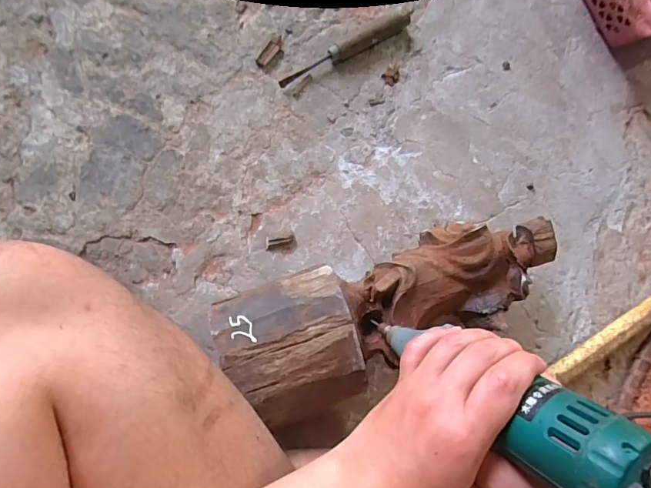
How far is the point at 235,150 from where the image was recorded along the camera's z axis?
0.479 m

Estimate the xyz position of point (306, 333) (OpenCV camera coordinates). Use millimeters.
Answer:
(-16, 75, 360)

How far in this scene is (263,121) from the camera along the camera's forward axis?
1.591 ft

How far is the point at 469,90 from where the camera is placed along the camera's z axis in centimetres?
51.0

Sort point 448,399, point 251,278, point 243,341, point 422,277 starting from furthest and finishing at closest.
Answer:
point 251,278 → point 422,277 → point 243,341 → point 448,399

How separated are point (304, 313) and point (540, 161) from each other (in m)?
0.353

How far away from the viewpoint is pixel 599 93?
0.533 m

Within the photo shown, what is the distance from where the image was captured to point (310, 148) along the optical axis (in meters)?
0.491

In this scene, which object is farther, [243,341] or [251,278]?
[251,278]

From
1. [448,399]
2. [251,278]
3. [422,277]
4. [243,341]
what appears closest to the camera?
[448,399]

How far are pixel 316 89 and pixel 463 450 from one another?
1.314ft

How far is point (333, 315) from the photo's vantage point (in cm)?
36.3

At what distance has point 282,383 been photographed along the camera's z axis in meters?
0.358

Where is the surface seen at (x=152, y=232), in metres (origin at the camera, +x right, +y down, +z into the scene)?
(-0.186, -0.012, 0.462)

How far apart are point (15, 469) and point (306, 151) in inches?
14.97

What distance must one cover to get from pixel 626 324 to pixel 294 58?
0.489 m

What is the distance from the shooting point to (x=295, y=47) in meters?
0.497

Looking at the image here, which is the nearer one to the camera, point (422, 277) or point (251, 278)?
point (422, 277)

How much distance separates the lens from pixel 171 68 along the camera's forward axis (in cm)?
47.5

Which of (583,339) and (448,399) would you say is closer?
(448,399)

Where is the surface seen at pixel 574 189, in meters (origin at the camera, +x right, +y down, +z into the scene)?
(0.302, -0.066, 0.521)

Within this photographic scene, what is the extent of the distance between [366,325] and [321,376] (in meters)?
0.065

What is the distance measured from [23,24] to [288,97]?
29.8 centimetres
